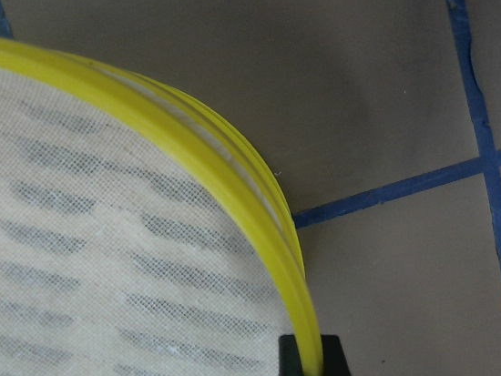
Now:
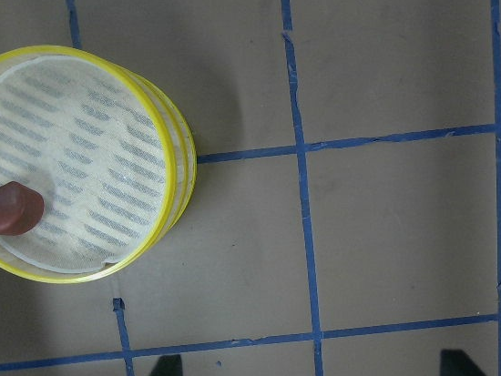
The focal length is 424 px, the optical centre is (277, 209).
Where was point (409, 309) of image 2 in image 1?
out of view
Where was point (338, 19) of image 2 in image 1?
out of view
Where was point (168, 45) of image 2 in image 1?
[197, 6]
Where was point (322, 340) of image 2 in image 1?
out of view
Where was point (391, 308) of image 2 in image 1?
out of view
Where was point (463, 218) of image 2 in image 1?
out of view
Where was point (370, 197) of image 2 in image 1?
out of view
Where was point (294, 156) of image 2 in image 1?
[479, 178]
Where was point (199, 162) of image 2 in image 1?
[299, 226]
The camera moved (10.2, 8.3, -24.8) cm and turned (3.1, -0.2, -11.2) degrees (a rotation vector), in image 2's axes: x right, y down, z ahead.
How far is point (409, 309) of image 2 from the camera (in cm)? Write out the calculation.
In image 1: out of view, so can't triangulate
Depth by eye ≈ 53.5 cm
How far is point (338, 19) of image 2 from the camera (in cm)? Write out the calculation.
In image 1: out of view, so can't triangulate
Depth by eye ≈ 48.0 cm
